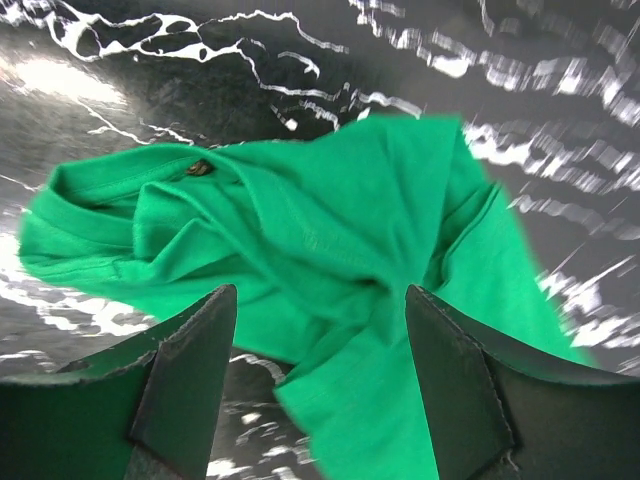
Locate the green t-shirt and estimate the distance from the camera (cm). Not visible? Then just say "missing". column 330, row 250, 18.3 cm
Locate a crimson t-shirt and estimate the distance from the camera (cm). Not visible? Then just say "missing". missing
